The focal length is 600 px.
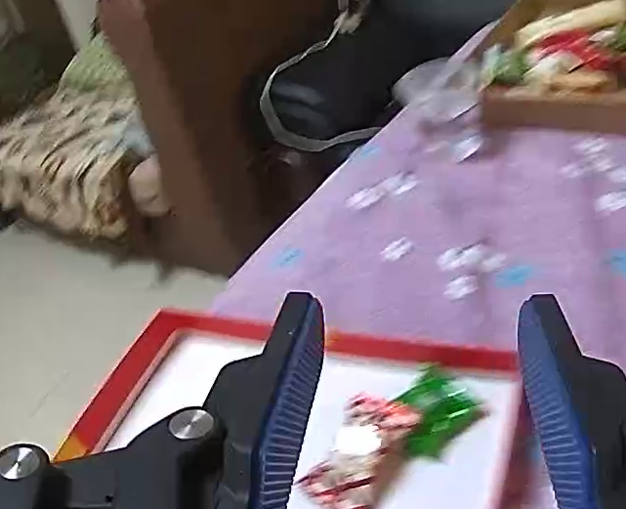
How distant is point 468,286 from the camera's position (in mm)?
411

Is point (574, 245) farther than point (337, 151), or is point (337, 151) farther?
point (337, 151)

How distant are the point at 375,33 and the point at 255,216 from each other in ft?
1.987

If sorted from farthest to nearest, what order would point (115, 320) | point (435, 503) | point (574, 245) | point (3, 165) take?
1. point (3, 165)
2. point (115, 320)
3. point (574, 245)
4. point (435, 503)

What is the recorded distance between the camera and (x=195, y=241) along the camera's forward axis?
174.0cm

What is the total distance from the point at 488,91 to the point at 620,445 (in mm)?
519

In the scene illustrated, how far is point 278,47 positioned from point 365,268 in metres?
1.247

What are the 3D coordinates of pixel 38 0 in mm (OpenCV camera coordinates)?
(-1597, -1322, 2906)

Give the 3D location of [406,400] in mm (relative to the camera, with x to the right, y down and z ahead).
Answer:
(51, 84, 336)

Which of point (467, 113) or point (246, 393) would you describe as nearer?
point (246, 393)

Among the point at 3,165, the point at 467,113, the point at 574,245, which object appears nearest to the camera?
the point at 574,245

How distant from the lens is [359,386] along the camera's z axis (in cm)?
36.7

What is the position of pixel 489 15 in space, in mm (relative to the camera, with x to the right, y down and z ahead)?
(453, -620, 1428)

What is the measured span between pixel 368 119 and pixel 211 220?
506 millimetres

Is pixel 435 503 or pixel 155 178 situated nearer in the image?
pixel 435 503

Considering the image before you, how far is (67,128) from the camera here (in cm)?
219.0

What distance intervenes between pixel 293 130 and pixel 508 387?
3.891 feet

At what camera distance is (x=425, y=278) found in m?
0.430

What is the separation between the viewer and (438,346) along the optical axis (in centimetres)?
34.5

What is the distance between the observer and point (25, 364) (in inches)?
71.36

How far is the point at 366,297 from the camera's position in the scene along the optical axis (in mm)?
433

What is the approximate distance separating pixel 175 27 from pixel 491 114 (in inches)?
38.59

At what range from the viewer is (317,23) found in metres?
1.641
